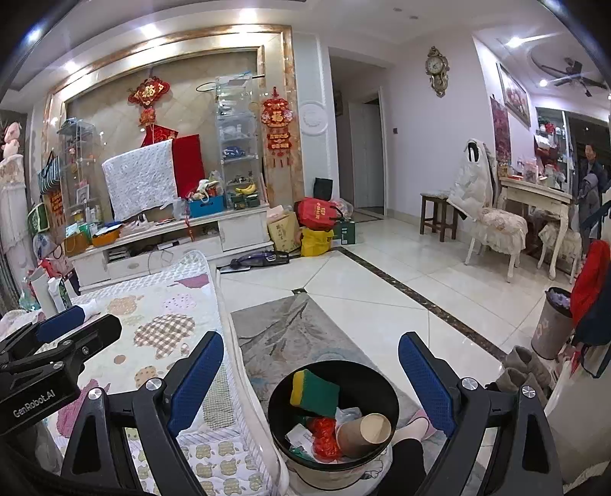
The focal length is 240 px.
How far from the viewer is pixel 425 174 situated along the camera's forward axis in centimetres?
251.8

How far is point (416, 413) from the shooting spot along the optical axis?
0.61 meters

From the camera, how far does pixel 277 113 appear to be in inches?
73.80

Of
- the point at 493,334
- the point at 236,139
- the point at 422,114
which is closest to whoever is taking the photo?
the point at 493,334

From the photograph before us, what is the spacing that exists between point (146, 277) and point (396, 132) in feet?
11.12

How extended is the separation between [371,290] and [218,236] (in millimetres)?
1277

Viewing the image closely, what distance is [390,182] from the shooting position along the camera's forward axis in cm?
319.9

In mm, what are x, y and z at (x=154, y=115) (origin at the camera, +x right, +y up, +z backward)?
(-1461, 1494, -1522)

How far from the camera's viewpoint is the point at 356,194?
13.264 feet

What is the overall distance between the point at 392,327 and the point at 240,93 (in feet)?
7.25

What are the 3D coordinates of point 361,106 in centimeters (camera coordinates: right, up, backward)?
(97.3, 299.3, -343.7)

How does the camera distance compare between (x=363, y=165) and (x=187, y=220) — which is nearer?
(x=187, y=220)

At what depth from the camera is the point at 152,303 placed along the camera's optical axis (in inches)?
18.83

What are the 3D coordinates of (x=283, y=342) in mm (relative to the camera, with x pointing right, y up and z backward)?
(-112, -335, -1073)

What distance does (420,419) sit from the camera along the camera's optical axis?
1.817ft

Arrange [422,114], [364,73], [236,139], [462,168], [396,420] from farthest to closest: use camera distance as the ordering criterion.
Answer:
[364,73] > [422,114] > [236,139] > [462,168] > [396,420]

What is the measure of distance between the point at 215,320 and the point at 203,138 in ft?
6.95

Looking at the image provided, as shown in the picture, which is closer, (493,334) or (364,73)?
(493,334)

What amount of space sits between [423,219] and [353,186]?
6.024 ft

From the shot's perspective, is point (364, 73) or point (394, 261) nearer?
point (394, 261)

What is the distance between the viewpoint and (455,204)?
1568 mm

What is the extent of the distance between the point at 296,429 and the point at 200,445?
0.753ft

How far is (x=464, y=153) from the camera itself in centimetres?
142.7
